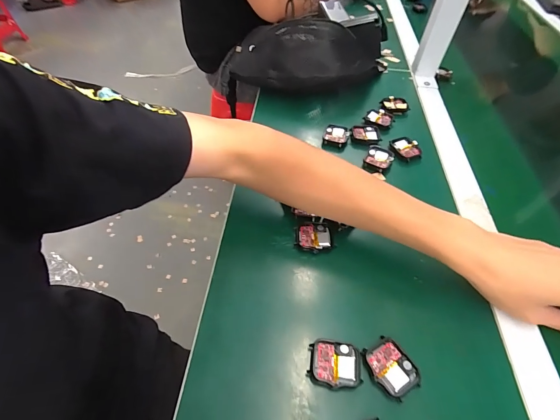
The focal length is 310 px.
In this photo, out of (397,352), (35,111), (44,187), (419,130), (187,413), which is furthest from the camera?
(419,130)

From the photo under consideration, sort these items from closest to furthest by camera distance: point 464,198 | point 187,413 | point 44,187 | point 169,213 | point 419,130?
point 44,187 → point 187,413 → point 464,198 → point 419,130 → point 169,213

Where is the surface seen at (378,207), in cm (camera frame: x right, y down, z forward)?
(9.5, -0.3, 30.1)

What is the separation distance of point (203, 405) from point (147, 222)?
112.9cm

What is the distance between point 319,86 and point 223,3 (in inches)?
23.37

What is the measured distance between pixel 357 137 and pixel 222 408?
1.319 feet

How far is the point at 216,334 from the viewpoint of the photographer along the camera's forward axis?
306 mm

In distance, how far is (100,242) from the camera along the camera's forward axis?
3.960ft

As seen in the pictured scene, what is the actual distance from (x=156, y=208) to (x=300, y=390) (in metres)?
1.210

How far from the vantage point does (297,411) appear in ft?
0.863

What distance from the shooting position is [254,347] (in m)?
0.298

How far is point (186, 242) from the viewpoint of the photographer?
1233mm

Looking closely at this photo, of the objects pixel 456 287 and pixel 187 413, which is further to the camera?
pixel 456 287

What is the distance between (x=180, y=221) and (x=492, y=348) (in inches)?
46.38

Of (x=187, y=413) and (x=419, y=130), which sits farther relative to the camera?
(x=419, y=130)

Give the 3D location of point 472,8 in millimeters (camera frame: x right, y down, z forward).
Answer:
(989, -1035, 1599)

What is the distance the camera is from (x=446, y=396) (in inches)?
10.95

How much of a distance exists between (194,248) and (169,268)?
4.71 inches

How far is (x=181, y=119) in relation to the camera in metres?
0.286

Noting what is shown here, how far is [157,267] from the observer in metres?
1.156

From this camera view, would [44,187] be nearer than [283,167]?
Yes

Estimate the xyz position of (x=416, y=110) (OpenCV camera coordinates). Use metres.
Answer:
(0.243, -0.177, 0.553)

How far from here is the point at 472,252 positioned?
11.50 inches
